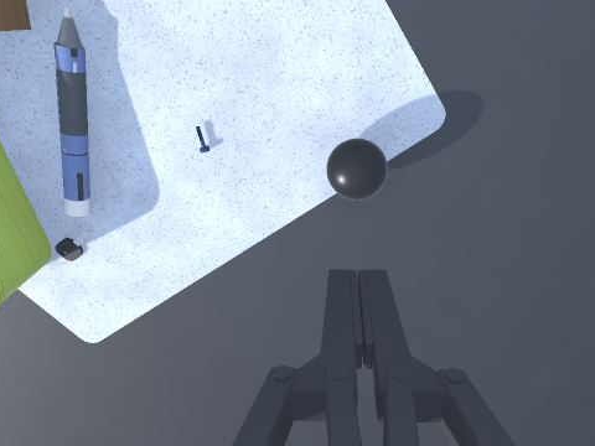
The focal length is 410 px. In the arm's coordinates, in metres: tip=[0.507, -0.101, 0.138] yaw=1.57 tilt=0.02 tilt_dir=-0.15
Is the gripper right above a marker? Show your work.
Marker: at (73, 117)
Going straight down, the gripper lands at: (349, 177)
Error right in the picture: about -0.187 m
Error up in the picture: about 0.030 m
Picture right, in the arm's axes = (cos(yaw), sin(yaw)) = (cos(1.57), sin(1.57)) = (0.001, 1.000)
Picture up, in the arm's axes = (-sin(yaw), cos(yaw)) = (-1.000, 0.001)
Move = error right * picture right + error up * picture up = -0.187 * (0.001, 1.000) + 0.030 * (-1.000, 0.001) = (-0.030, -0.187) m
New position = tip + move = (0.507, -0.101) + (-0.030, -0.187) = (0.477, -0.288) m
Length of the move = sqrt((-0.030)^2 + (-0.187)^2) = 0.189 m
Lined up (within 0.02 m)? 0.189 >= 0.02, so no
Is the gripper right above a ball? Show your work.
Ball: at (357, 169)
Going straight down, the gripper lands at: (349, 177)
Error right in the picture: about 0.005 m
Error up in the picture: about 0.005 m
Picture right, in the arm's axes = (cos(yaw), sin(yaw)) = (cos(1.57), sin(1.57)) = (0.001, 1.000)
Picture up, in the arm's axes = (-sin(yaw), cos(yaw)) = (-1.000, 0.001)
Move = error right * picture right + error up * picture up = 0.005 * (0.001, 1.000) + 0.005 * (-1.000, 0.001) = (-0.005, 0.005) m
New position = tip + move = (0.507, -0.101) + (-0.005, 0.005) = (0.502, -0.096) m
Length of the move = sqrt((-0.005)^2 + 0.005^2) = 0.007 m
Lined up (within 0.02 m)? 0.007 < 0.02, so yes
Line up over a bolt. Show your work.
Bolt: at (202, 141)
Going straight down, the gripper lands at: (349, 177)
Error right in the picture: about -0.105 m
Error up in the picture: about 0.011 m
Picture right, in the arm's axes = (cos(yaw), sin(yaw)) = (cos(1.57), sin(1.57)) = (0.001, 1.000)
Picture up, in the arm's axes = (-sin(yaw), cos(yaw)) = (-1.000, 0.001)
Move = error right * picture right + error up * picture up = -0.105 * (0.001, 1.000) + 0.011 * (-1.000, 0.001) = (-0.011, -0.105) m
New position = tip + move = (0.507, -0.101) + (-0.011, -0.105) = (0.496, -0.206) m
Length of the move = sqrt((-0.011)^2 + (-0.105)^2) = 0.106 m
Already lined up (within 0.02 m)? 0.106 >= 0.02, so no
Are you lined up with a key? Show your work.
Key: at (72, 247)
Going straight down, the gripper lands at: (349, 177)
Error right in the picture: about -0.226 m
Error up in the picture: about -0.080 m
Picture right, in the arm's axes = (cos(yaw), sin(yaw)) = (cos(1.57), sin(1.57)) = (0.001, 1.000)
Picture up, in the arm's axes = (-sin(yaw), cos(yaw)) = (-1.000, 0.001)
Move = error right * picture right + error up * picture up = -0.226 * (0.001, 1.000) + (-0.080) * (-1.000, 0.001) = (0.080, -0.226) m
New position = tip + move = (0.507, -0.101) + (0.080, -0.226) = (0.587, -0.327) m
Length of the move = sqrt(0.080^2 + (-0.226)^2) = 0.240 m
Lined up (within 0.02 m)? 0.240 >= 0.02, so no
